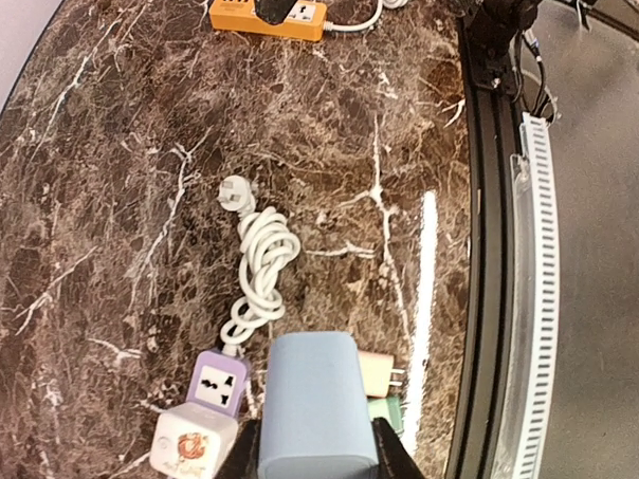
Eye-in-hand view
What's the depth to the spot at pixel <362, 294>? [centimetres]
36.6 centimetres.
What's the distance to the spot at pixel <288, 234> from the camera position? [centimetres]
33.9 centimetres.
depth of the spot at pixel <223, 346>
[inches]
13.7 inches.
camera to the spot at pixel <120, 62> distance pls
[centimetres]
42.8 centimetres.
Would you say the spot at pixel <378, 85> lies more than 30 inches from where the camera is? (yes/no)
No.
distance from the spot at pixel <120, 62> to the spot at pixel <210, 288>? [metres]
0.359 metres.
